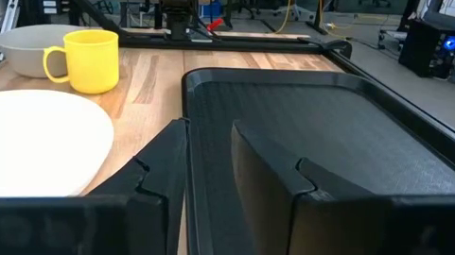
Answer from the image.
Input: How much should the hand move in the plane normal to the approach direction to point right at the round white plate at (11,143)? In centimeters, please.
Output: The sideways and vertical offset from the gripper's axis to the round white plate at (11,143) is 22.4 cm to the left and 14.1 cm down.
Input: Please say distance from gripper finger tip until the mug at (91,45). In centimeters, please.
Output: The distance separating the mug at (91,45) from the fingertips is 38.9 cm.
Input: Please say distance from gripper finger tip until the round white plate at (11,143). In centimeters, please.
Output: The distance separating the round white plate at (11,143) from the fingertips is 35.0 cm.
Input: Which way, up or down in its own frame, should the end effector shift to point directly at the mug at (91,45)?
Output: To aim directly at the mug at (91,45), the end effector must shift, in its own frame, down.
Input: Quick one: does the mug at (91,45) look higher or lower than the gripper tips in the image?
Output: The mug at (91,45) is higher in the image.
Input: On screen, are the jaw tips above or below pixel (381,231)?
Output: The jaw tips appear above pixel (381,231) in the image.
